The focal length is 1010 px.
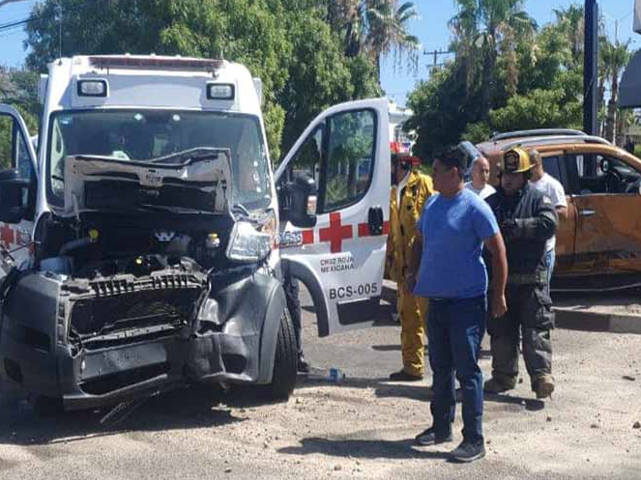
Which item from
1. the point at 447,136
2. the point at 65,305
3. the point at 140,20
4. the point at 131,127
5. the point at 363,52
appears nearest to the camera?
the point at 65,305

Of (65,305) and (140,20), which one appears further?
(140,20)

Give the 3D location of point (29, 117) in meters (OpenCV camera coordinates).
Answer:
(-10.74, -4.55, 36.80)

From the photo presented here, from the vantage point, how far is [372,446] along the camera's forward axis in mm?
6186

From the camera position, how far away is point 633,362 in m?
8.93

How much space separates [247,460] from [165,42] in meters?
23.6

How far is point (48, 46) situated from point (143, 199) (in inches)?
1044

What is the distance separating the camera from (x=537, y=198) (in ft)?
23.5

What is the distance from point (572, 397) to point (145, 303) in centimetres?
331

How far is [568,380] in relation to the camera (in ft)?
26.9

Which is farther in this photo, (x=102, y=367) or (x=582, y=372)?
(x=582, y=372)

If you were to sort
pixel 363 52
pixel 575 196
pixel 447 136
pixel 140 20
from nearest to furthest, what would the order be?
pixel 575 196 < pixel 140 20 < pixel 447 136 < pixel 363 52

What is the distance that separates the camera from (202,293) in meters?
6.42

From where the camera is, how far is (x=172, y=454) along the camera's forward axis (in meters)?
5.93

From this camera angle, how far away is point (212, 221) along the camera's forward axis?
23.3 feet

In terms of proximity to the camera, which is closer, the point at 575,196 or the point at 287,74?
the point at 575,196

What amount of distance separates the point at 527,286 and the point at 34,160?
3.86 meters

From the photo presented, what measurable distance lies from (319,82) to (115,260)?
31.0 m

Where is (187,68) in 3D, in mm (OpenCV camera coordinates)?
(-1081, -1395, 8183)

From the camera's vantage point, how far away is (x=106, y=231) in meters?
7.04

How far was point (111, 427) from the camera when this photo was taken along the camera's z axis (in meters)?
6.51

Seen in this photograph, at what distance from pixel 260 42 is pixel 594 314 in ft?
77.4

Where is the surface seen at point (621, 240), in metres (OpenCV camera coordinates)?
(3.24, 0.00, 11.29)
